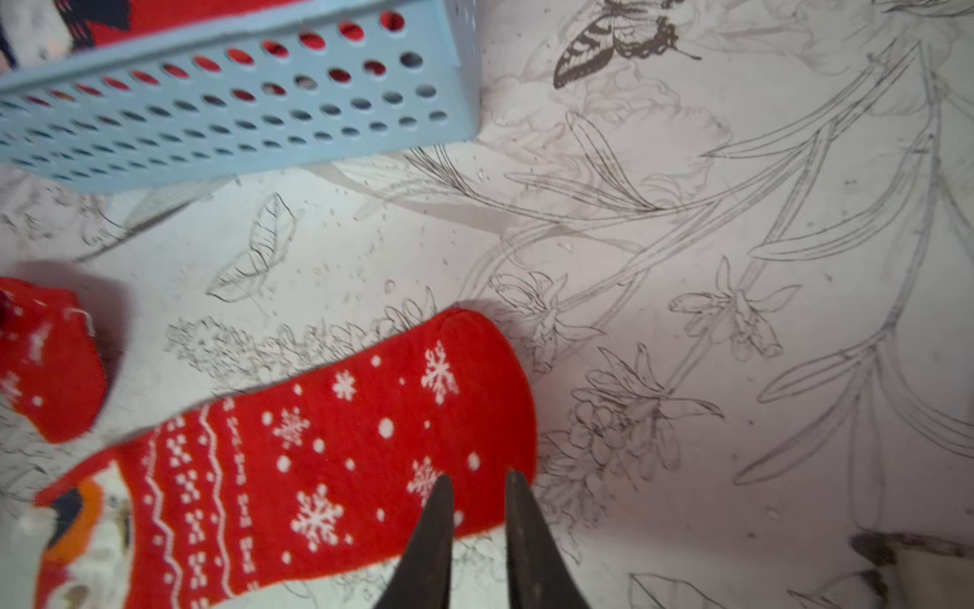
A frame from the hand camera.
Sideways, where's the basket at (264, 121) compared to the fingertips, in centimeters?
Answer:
left 10.0 cm
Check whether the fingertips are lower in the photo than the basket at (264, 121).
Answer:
yes
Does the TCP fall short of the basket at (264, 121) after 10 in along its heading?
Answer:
no
